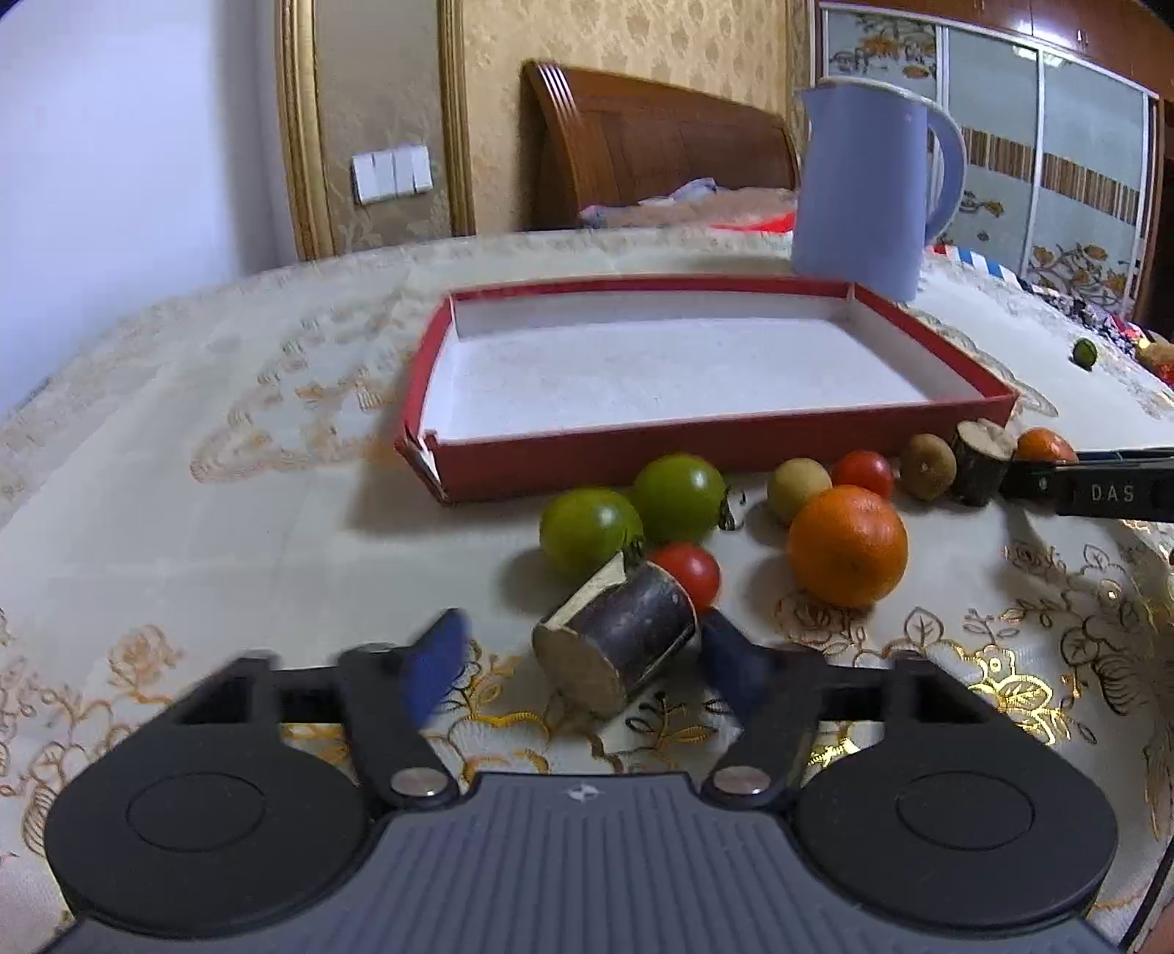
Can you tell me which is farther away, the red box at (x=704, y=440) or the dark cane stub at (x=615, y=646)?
the red box
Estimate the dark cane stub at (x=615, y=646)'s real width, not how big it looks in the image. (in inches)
1.2 inches
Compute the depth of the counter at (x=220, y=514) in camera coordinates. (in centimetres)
21.7 centimetres
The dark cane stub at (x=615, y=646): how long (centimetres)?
4.5 centimetres
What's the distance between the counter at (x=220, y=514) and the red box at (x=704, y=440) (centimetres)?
22.1 centimetres
